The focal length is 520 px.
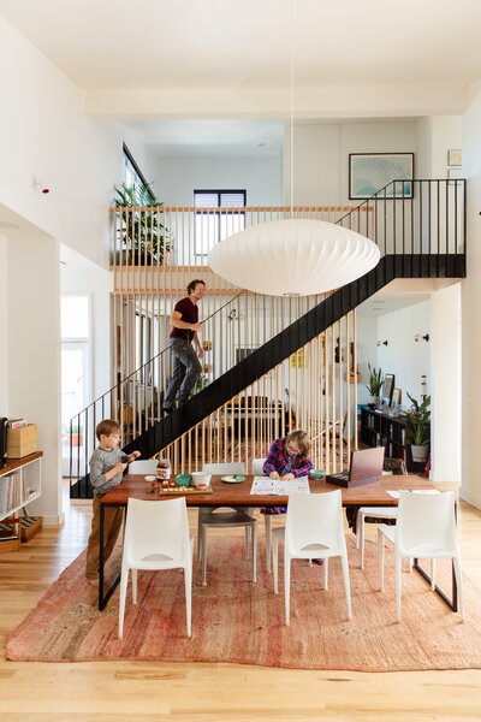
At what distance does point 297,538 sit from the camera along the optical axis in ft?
11.2

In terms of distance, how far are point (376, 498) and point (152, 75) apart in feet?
16.5

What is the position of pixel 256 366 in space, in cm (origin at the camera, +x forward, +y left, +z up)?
(652, -20, -7)

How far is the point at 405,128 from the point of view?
351 inches

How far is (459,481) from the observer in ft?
23.5

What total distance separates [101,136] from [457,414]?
622 cm

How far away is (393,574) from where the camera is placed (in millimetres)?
4203

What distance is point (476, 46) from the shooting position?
5199mm

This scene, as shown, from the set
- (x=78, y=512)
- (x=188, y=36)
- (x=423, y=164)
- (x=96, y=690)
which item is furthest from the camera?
(x=423, y=164)

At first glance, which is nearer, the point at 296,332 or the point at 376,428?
the point at 296,332

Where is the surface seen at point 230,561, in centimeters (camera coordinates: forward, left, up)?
(448, 9, -172)

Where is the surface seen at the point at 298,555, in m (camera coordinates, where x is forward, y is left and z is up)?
(3.38, -0.38, -1.26)

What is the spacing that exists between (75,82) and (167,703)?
20.0 ft

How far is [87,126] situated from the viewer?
253 inches

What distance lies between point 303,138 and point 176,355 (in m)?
5.16

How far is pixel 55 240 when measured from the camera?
215 inches

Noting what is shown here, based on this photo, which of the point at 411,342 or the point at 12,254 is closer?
the point at 12,254

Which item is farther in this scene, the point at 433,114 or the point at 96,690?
the point at 433,114

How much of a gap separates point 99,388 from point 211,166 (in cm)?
623

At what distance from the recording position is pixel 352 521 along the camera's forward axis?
15.9 feet

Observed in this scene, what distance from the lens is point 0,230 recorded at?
5168 mm

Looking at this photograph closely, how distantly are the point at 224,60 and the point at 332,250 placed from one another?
354 cm

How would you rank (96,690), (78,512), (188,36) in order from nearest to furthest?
(96,690) → (188,36) → (78,512)
